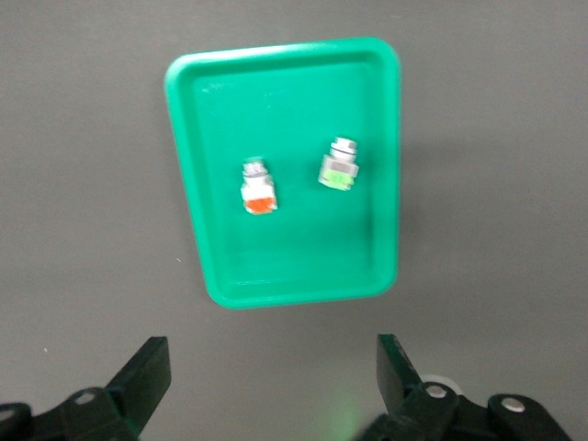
To reach the green tray at (272, 103), the hand has to go left.
In the gripper frame, the vertical correction needed to align with the green tray at (272, 103) is 185 millimeters up.
